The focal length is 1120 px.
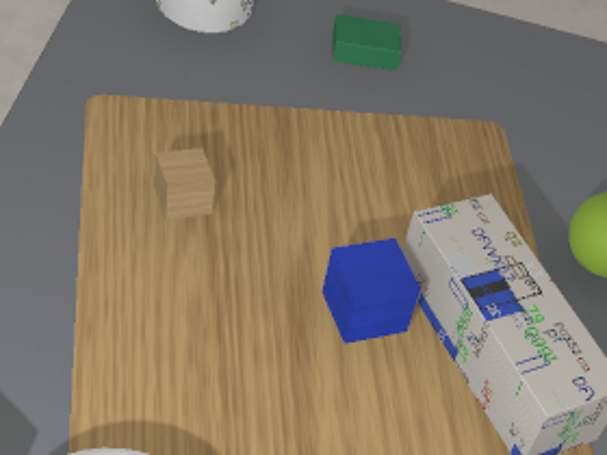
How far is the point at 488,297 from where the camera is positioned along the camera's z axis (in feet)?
2.66

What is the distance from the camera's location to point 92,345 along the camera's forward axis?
0.82 m

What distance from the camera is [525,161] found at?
1.03 meters

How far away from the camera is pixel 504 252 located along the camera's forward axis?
2.773 ft

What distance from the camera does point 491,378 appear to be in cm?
80.5

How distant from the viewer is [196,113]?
1.01m

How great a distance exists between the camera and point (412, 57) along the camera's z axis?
1.11 metres
